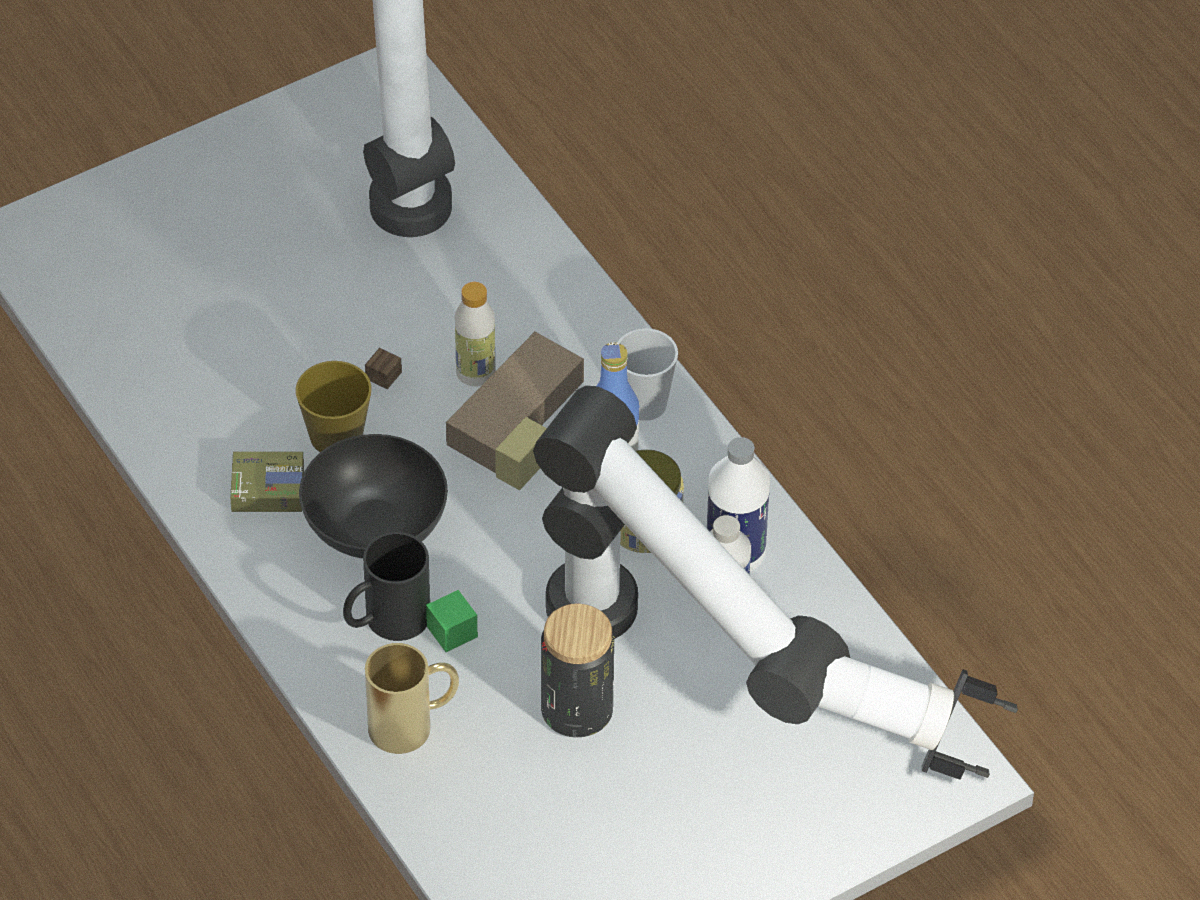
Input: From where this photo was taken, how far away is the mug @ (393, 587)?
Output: ~5.00m
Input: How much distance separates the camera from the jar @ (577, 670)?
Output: ~4.89m
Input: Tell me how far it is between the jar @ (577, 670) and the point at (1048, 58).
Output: ~2.11m
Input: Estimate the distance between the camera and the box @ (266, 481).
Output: ~5.19m
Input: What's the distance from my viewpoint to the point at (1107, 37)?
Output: ~6.72m
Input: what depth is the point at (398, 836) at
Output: ~4.90m
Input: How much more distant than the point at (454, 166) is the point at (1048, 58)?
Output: ~1.27m
